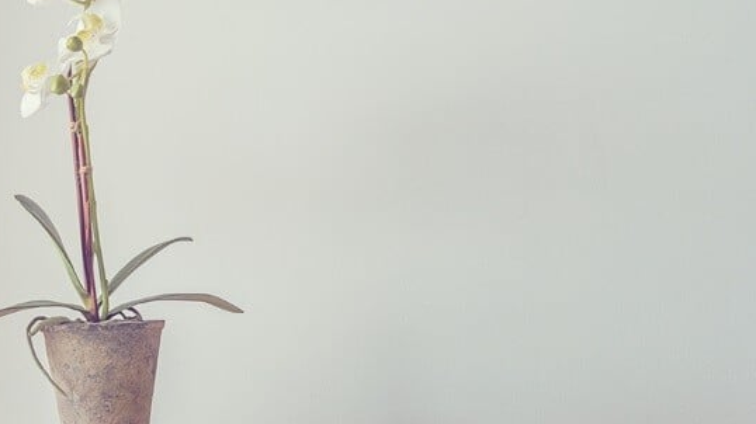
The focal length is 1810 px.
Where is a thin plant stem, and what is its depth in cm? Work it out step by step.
Location: (82, 211)
Endpoints: (70, 96), (93, 318)
Apparent size = √((93 - 70)² + (318 - 96)²) = 223 px
Physical size ≈ 16.0 cm
Distance from the camera = focal length · physical size / apparent size = 1810 · 16.0 / 223 = 129.9 cm
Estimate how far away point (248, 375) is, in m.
1.58
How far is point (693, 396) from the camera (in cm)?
151.9
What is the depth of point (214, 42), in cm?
157.3
